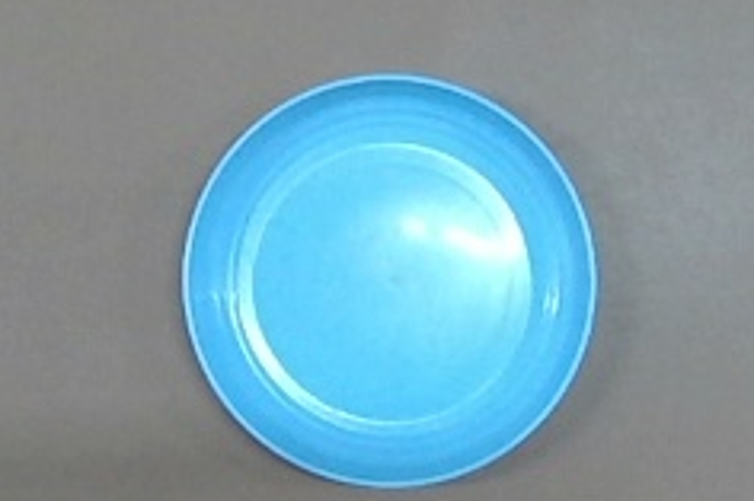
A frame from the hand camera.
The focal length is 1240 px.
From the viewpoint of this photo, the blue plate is 612 mm away.
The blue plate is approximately 197 mm in width.
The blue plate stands 18 mm high.
